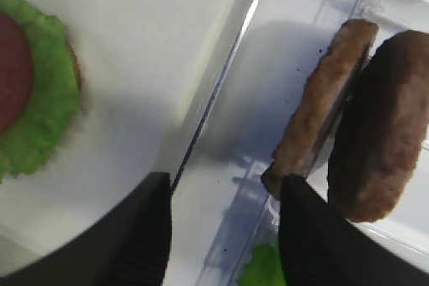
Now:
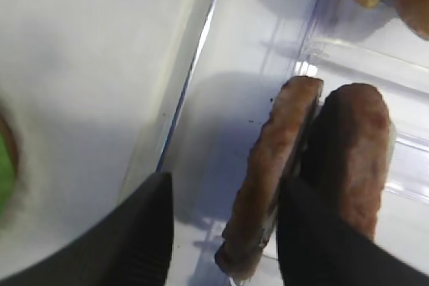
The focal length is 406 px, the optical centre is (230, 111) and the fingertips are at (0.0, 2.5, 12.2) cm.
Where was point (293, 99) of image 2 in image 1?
[352, 36]
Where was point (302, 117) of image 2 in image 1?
[359, 53]
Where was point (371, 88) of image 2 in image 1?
[426, 35]
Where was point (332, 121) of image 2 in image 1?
[384, 64]
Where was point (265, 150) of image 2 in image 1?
[322, 78]
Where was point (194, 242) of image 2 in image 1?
[233, 178]
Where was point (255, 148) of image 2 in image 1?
[313, 77]
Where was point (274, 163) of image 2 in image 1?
[330, 89]
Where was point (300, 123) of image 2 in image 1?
[356, 57]
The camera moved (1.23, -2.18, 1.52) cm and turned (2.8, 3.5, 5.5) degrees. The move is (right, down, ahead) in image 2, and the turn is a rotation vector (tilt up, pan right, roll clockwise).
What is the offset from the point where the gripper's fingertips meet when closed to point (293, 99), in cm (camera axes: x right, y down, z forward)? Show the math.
In image 1: (352, 36)
Lens distortion: small
With the camera's turn undone = (352, 36) rotated by (-2.8, -3.5, -5.5) degrees = (318, 47)
Disparity in y = 47 - 99 = -52 px
Pixels from centre = 47 - 111 = -64 px
Depth = (focal length × move down - pixels from centre × move ahead) / disparity = (406 × (-2.18) - (-64) × 1.52) / (-52) = (-885.08 - (-97.28)) / (-52) = -787.8 / (-52) = 15.1 cm
Right of the camera = (x - centre x) × depth / focal length = (293 - 230) × 15.1 / 406 = 2.3 cm
Down from the camera = (y - centre y) × depth / focal length = (99 - 111) × 15.1 / 406 = -0.4 cm
From the fingertips = (right, down, depth) - fingertips = (2.3, -0.4, 15.1) - (0.0, 2.5, 12.2) = (2.3, -2.9, 2.9) cm
Between the fingers? no
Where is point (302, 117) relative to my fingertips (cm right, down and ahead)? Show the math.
In image 1: (359, 53)
Lens distortion: small
With the camera's turn undone = (359, 53) rotated by (-2.8, -3.5, -5.5) degrees = (326, 63)
Disparity in y = 63 - 117 = -54 px
Pixels from centre = 63 - 111 = -48 px
Depth = (focal length × move down - pixels from centre × move ahead) / disparity = (406 × (-2.18) - (-48) × 1.52) / (-54) = (-885.08 - (-72.96)) / (-54) = -812.12 / (-54) = 15.0 cm
Right of the camera = (x - centre x) × depth / focal length = (302 - 230) × 15.0 / 406 = 2.7 cm
Down from the camera = (y - centre y) × depth / focal length = (117 - 111) × 15.0 / 406 = 0.2 cm
From the fingertips = (right, down, depth) - fingertips = (2.7, 0.2, 15.0) - (0.0, 2.5, 12.2) = (2.7, -2.3, 2.8) cm
Between the fingers? no
